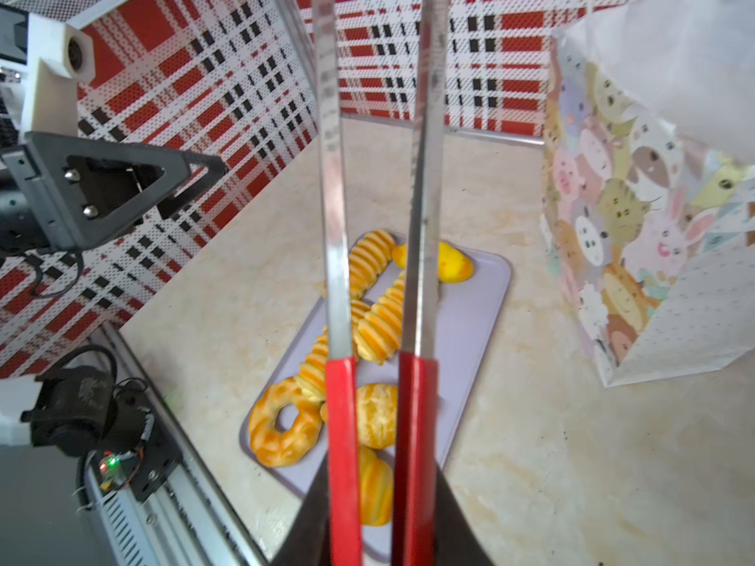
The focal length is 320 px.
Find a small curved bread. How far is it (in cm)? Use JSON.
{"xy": [279, 449], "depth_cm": 39.8}
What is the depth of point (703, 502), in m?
0.28
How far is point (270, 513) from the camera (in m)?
0.39
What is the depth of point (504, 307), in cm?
44.0
